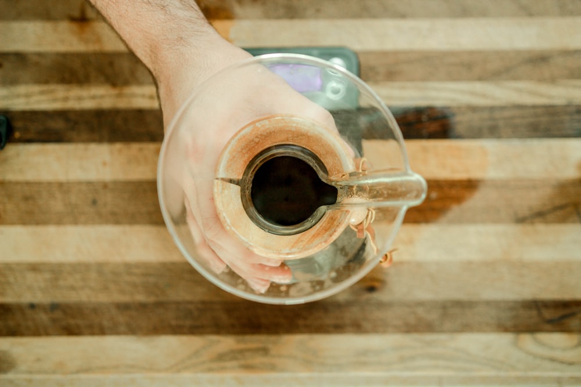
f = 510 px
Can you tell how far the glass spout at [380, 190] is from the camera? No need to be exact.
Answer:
26 centimeters
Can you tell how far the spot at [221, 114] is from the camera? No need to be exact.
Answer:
31 centimeters
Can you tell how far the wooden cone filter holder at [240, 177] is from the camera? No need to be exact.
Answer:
30 centimeters
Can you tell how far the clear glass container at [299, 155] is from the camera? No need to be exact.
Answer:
30 centimeters
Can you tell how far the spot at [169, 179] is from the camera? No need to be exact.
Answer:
29 centimeters
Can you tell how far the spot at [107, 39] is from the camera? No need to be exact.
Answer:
44 centimeters
